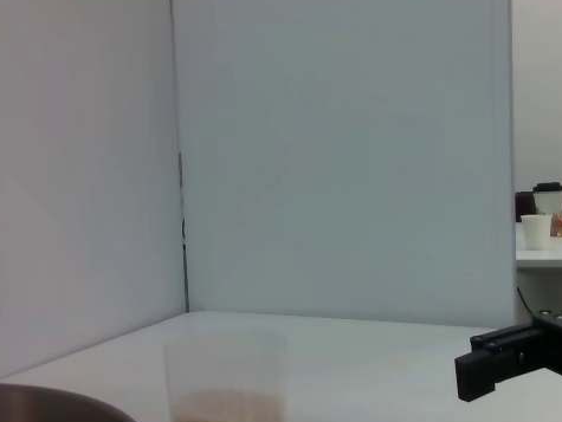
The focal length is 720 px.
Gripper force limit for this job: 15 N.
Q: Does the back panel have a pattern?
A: No, it is plain and smooth-looking, with no clear pattern.
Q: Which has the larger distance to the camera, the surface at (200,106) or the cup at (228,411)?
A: the surface at (200,106)
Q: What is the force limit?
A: 15 N
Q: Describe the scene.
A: A white surface is enclosed by plain pale panels at the left and back. A see-through container with something tan in the bottom stands near the front, with a dark rounded rim at the lower left and a black mechanical part at the right. Behind the panel on the right, a shelf holds a small white cup and some dark items.
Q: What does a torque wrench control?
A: How tightly a fastener is turned
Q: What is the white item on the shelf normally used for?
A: It looks like a cup, normally used for holding drinks.
